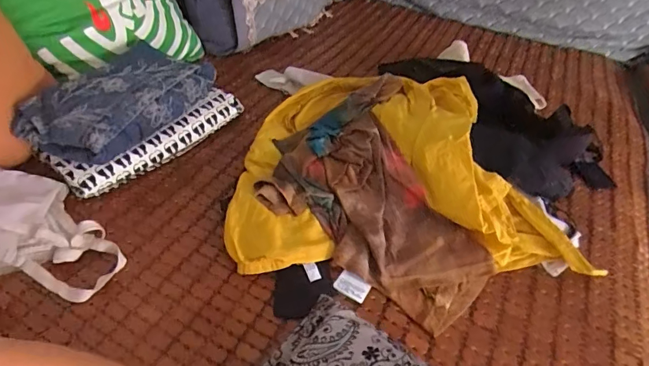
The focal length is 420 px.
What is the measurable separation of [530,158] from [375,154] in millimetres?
237

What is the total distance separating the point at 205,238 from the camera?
594 mm

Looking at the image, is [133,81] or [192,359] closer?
[192,359]

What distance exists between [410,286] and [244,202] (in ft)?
0.85

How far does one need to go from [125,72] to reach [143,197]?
0.653ft

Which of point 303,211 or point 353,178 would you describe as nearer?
point 303,211

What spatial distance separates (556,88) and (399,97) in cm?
48.6

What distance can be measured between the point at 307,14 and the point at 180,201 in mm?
760

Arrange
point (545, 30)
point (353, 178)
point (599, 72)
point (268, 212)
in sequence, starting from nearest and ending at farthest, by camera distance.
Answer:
point (268, 212) < point (353, 178) < point (599, 72) < point (545, 30)

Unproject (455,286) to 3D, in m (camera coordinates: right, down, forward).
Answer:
(0.172, 0.135, 0.553)

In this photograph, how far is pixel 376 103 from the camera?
77.2 cm

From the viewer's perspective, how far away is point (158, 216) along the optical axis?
61.9cm

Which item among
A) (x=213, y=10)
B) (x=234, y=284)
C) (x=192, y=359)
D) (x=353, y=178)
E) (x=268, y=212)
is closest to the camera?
(x=192, y=359)

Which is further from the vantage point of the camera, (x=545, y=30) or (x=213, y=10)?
(x=545, y=30)

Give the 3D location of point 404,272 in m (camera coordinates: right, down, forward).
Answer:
(0.107, 0.119, 0.563)

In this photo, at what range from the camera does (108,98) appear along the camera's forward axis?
0.61 metres

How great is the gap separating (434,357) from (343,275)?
0.14m

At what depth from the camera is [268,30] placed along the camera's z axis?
1.03m

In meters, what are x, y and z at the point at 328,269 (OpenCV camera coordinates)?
(0.006, 0.116, 0.564)

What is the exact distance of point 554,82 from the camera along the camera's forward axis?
104.2cm

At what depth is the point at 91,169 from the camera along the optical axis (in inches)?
24.33

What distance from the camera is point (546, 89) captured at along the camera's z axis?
3.322 feet

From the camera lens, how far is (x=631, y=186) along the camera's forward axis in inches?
29.51
